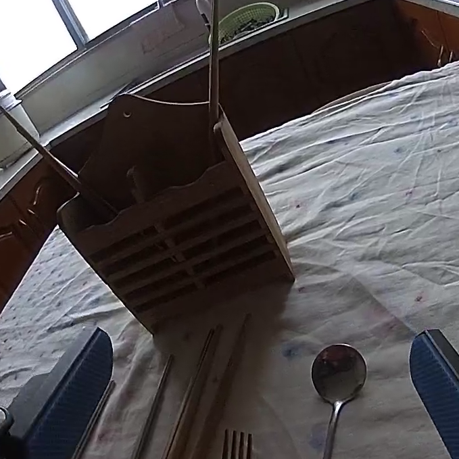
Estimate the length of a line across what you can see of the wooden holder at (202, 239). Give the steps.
Physical size ≈ 19.0 cm
Edges: (111, 103), (208, 306)
Apparent size = √((208 - 111)² + (306 - 103)²) = 225 px
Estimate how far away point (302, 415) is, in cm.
23.1
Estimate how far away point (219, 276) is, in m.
0.334
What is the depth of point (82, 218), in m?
0.319
